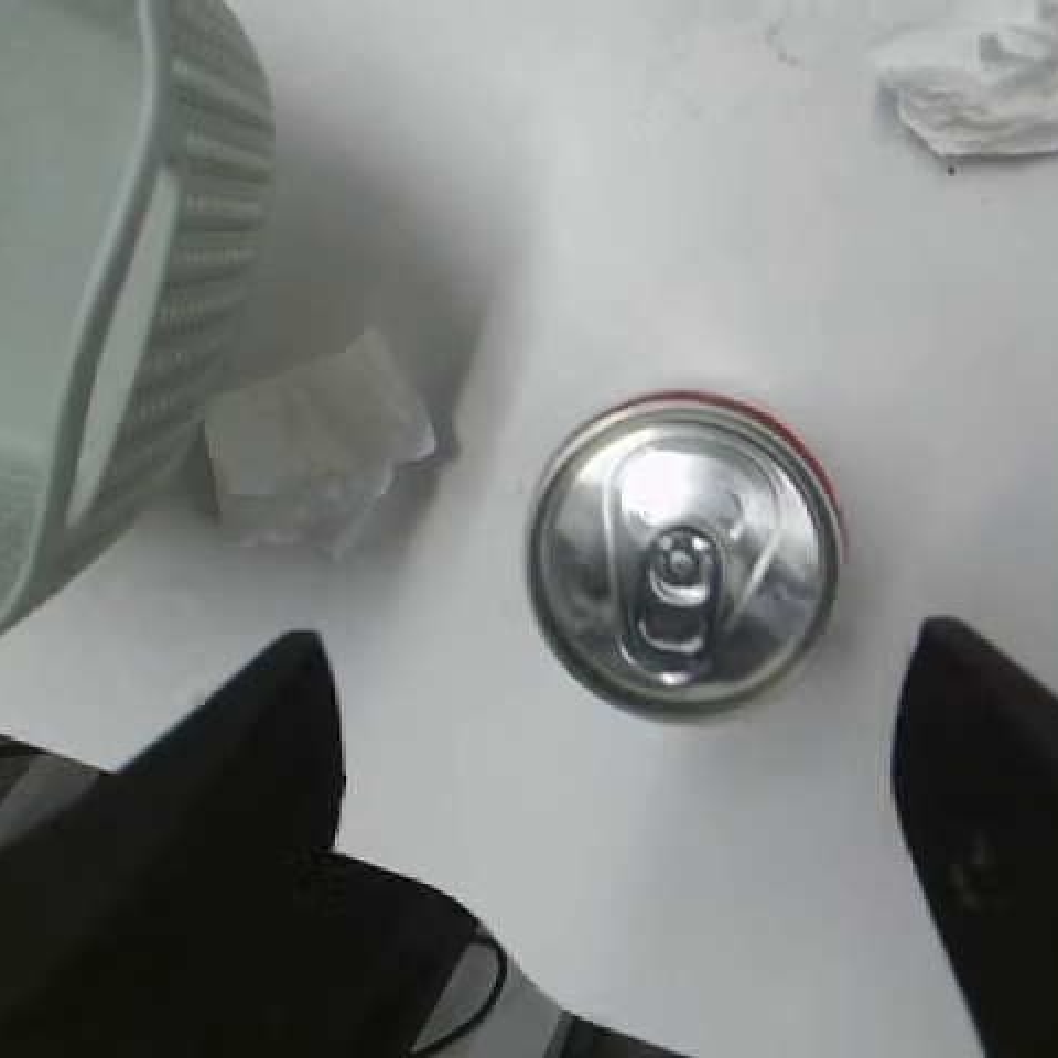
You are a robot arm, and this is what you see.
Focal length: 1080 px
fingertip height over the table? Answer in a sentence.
The tips are 210mm up.
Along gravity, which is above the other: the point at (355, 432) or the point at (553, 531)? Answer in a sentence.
The point at (553, 531) is higher.
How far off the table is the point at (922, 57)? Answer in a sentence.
It's 35mm up.
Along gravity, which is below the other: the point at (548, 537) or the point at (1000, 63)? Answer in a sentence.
It's the point at (1000, 63).
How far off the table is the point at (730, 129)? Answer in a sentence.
It's 0mm up.
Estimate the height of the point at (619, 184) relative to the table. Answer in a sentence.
Its height is 0mm.
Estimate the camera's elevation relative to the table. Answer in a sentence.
It's 327mm up.
